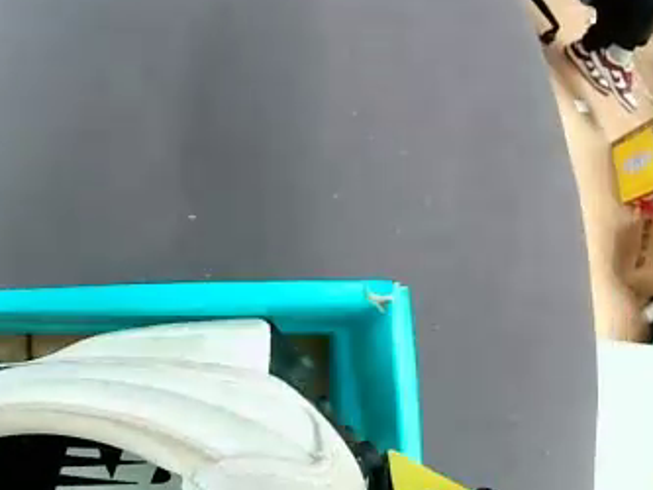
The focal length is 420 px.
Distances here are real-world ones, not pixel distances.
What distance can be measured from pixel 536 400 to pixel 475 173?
0.621ft

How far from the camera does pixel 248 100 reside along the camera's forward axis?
11.73 inches

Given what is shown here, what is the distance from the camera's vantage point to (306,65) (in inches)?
12.33

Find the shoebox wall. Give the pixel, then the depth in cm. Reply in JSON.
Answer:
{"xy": [389, 345], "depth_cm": 13.3}

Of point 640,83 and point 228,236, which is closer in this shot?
point 228,236

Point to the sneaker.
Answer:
(126, 402)

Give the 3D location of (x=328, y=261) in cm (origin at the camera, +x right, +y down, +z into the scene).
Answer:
(0.1, 1.1, 28.0)

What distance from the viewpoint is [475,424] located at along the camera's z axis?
10.62 inches

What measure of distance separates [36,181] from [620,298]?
1571mm

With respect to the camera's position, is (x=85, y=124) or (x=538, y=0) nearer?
(x=85, y=124)

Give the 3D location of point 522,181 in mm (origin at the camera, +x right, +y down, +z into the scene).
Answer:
(164, -58, 322)

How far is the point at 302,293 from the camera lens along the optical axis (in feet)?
0.431

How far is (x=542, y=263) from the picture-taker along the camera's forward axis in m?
0.307

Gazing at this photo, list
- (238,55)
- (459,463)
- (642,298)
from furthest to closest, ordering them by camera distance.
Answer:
(642,298), (238,55), (459,463)

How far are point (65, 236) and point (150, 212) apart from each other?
67 mm

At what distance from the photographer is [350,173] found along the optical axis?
29.7 cm

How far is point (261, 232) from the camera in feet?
0.909

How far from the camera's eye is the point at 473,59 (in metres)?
0.344

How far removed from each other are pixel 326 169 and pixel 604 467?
0.825m
